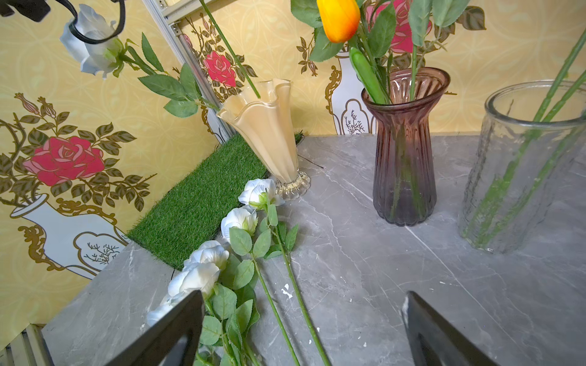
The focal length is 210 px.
Q1. If this picture were rotated 90 degrees counterclockwise, which of the small yellow tulip near (336, 17) or the green stem near (257, 268) would be further left?
A1. the small yellow tulip

Q2. If a fog effect that thickens with distance were added to this image, which of the cream-amber vase near (259, 118) or the small yellow tulip near (336, 17) would stay more clearly visible?
A2. the small yellow tulip

Q3. If the gripper ignored the item closer to the image's bottom edge, which of the cream-amber vase near (259, 118) or the small yellow tulip near (336, 17) would it pick?
A3. the small yellow tulip

Q4. Scanning upward from the bottom edge of the image, which of the green stem near (257, 268) or the cream-amber vase near (259, 118) do you hit first?
A4. the green stem

